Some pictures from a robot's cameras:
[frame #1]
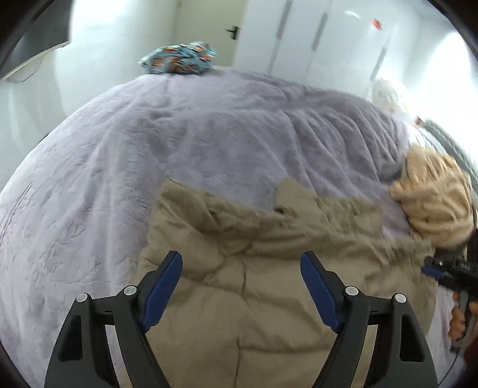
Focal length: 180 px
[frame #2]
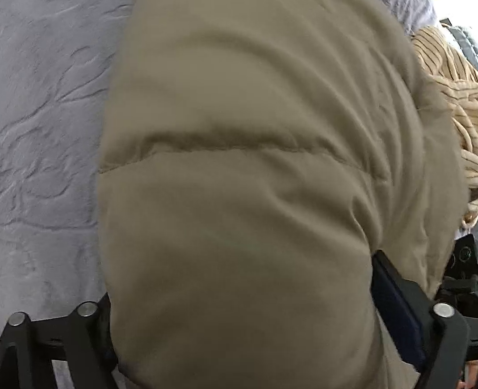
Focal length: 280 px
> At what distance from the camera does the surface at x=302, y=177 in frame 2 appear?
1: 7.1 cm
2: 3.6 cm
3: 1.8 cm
1: 7.1 cm
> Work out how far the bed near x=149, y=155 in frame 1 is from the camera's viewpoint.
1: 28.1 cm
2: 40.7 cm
1: 28.1 cm
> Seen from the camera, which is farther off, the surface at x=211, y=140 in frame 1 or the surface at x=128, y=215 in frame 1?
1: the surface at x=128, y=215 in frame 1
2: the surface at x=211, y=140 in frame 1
2: the surface at x=211, y=140 in frame 1
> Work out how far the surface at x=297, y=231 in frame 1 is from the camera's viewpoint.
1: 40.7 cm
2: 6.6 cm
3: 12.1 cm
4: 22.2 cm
4: 22.2 cm
